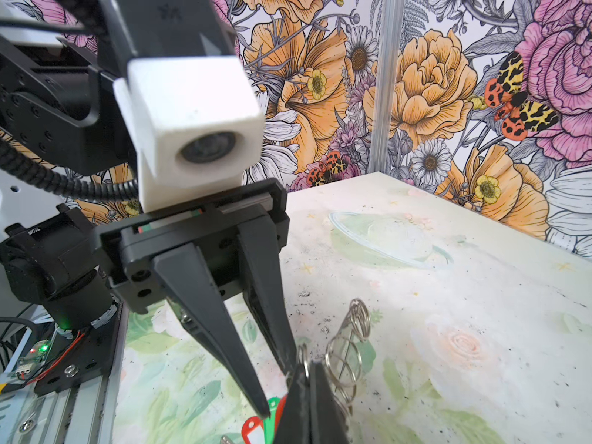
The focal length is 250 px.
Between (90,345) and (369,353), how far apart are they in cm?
35.0

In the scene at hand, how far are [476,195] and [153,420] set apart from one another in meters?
0.725

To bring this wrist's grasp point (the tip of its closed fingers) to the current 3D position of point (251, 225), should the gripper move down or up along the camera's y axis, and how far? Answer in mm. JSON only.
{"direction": "up", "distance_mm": 53}

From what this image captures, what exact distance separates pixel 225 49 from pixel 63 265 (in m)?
0.336

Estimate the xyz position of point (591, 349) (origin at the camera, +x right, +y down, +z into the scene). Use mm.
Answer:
(354, 141, 271)

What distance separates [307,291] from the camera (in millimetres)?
387

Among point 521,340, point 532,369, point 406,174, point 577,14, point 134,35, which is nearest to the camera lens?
point 134,35

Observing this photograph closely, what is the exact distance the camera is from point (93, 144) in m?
0.170

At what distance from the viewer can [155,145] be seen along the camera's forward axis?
7.5 centimetres

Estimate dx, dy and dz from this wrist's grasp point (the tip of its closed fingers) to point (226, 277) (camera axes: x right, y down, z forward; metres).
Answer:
(-0.049, -0.021, 0.071)

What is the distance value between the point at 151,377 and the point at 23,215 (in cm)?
21.5

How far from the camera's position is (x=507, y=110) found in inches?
19.77

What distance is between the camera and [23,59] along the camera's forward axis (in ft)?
0.533

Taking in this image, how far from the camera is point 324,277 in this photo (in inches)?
16.17

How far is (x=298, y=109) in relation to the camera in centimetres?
69.7

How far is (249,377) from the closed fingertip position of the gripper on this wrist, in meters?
0.029

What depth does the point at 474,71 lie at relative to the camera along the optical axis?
1.792ft

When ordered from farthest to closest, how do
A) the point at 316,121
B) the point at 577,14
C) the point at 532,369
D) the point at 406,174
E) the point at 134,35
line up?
the point at 406,174 → the point at 316,121 → the point at 577,14 → the point at 532,369 → the point at 134,35

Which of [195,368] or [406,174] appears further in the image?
[406,174]

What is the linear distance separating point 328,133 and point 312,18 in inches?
10.23

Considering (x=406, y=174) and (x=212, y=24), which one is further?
(x=406, y=174)

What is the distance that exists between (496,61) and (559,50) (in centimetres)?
10.2

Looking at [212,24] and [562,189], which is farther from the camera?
[562,189]

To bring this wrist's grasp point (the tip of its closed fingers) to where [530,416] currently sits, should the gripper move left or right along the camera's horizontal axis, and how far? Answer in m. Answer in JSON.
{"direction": "right", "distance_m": 0.225}

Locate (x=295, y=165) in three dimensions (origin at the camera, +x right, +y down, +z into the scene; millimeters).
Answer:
(1, -156, 757)

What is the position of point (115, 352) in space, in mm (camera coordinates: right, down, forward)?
(-230, 157, 323)

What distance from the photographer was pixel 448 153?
0.640 meters
